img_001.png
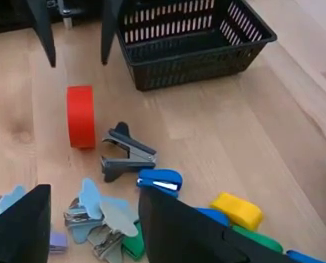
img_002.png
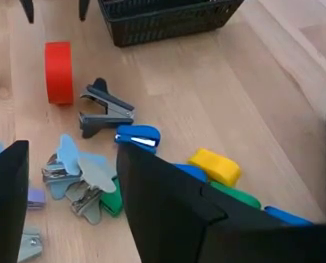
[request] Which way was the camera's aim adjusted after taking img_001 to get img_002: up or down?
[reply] Down.
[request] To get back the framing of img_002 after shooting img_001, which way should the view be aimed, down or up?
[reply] Down.
